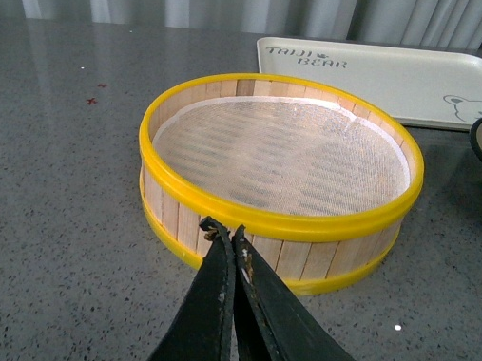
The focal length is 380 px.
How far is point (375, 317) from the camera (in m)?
0.240
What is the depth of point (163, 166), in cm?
25.0
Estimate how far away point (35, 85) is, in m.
0.500
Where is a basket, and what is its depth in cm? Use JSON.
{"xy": [290, 158], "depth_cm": 33.3}
